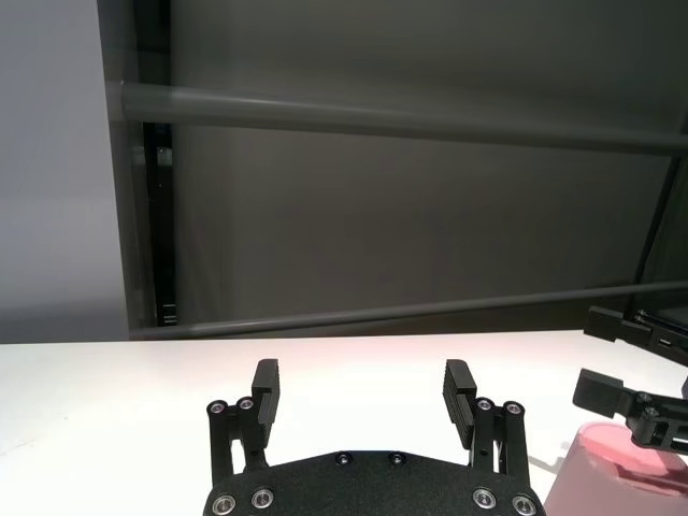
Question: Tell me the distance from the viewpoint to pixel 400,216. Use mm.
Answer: 949

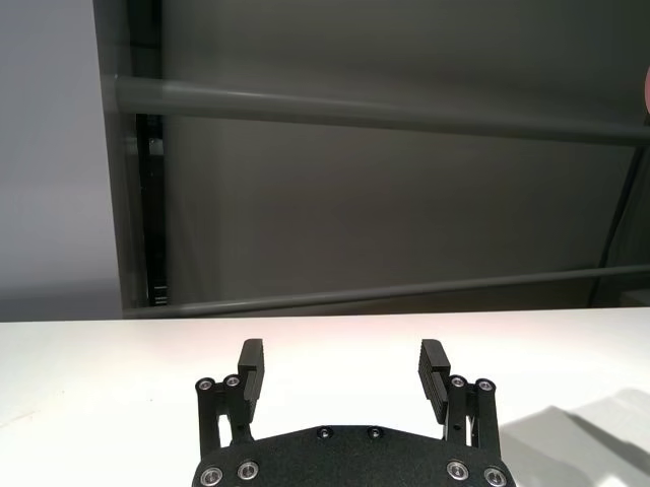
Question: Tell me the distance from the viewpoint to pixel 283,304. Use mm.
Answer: 767

